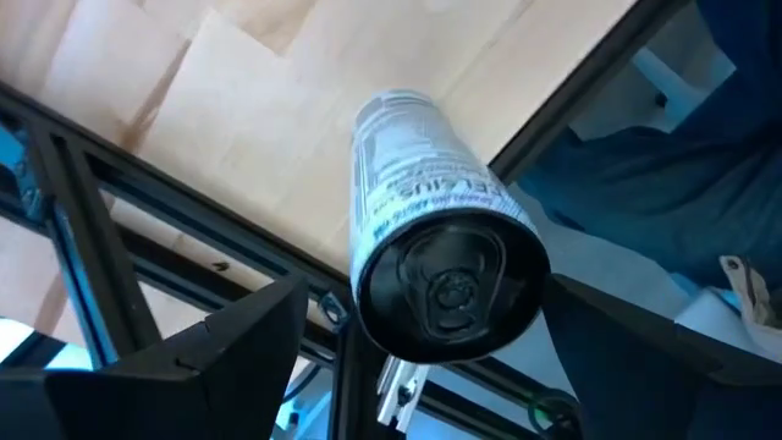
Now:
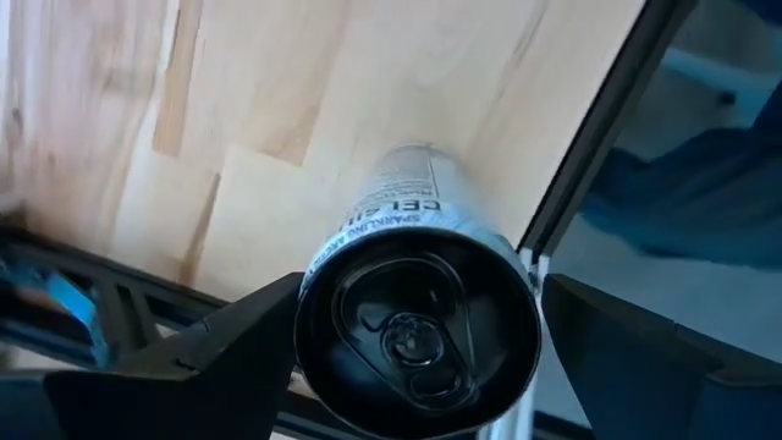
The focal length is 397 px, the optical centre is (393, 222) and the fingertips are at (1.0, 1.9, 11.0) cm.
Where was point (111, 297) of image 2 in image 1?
[45, 146]
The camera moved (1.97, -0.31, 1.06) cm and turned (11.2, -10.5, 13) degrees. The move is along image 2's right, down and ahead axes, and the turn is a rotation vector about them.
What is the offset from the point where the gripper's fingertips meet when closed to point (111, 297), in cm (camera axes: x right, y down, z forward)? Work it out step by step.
Same point in image 1: (45, 146)
Lens distortion: small
With the camera's turn undone = (45, 146) rotated by (-11.2, 10.5, -13) degrees = (158, 291)
Shift in x = 158 - 111 = 47 px
Pixels from centre = 158 - 393 = -235 px
Depth = (focal length × move right - pixels from centre × move ahead) / shift = (397 × 1.97 - (-235) × 1.06) / 47 = (782.09 - (-249.1)) / 47 = 1031.19 / 47 = 21.9 cm
Right of the camera ≈ -15.8 cm
Down from the camera ≈ 4.2 cm
From the fingertips = (right, down, depth) - fingertips = (-15.8, 4.2, 21.9) - (1.0, 1.9, 11.0) = (-16.8, 2.3, 10.9) cm
Between the fingers? no
